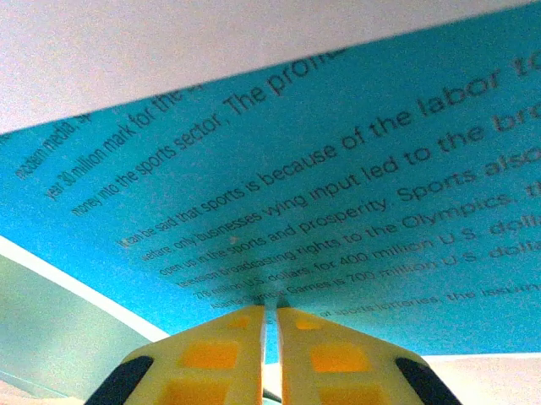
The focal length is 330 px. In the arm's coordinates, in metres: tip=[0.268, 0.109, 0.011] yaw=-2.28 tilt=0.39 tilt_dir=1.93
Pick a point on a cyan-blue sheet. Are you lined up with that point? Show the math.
Cyan-blue sheet: pixel (380, 193)
Spot straight below the gripper: (273, 321)
Gap right in the image ≈ 0.017 m
Gap up in the image ≈ 0.054 m
Image right, in the arm's axes = (cos(yaw), sin(yaw)) = (cos(-2.28), sin(-2.28)) = (-0.651, -0.759)
Image up, in the arm's axes = (-sin(yaw), cos(yaw)) = (0.759, -0.651)
Move = gap right × image right + gap up × image up = 0.017 × (-0.651, -0.759) + 0.054 × (0.759, -0.651) = (0.030, -0.048) m
Target = tip + move = (0.268, 0.109) + (0.030, -0.048) = (0.298, 0.061) m
Length of the move = √(0.030² + (-0.048)²) = 0.057 m
Lined up (within 0.02 m)? 0.057 ≥ 0.02, so no
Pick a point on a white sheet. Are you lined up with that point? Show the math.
White sheet: pixel (210, 51)
Spot straight below the gripper: (273, 321)
Gap right in the image ≈ -0.008 m
Gap up in the image ≈ 0.075 m
Image right, in the arm's axes = (cos(yaw), sin(yaw)) = (cos(-2.28), sin(-2.28)) = (-0.651, -0.759)
Image up, in the arm's axes = (-sin(yaw), cos(yaw)) = (0.759, -0.651)
Move = gap right × image right + gap up × image up = -0.008 × (-0.651, -0.759) + 0.075 × (0.759, -0.651) = (0.062, -0.043) m
Target = tip + move = (0.268, 0.109) + (0.062, -0.043) = (0.330, 0.066) m
Length of the move = √(0.062² + (-0.043)²) = 0.075 m
Lined up (within 0.02 m)? 0.075 ≥ 0.02, so no
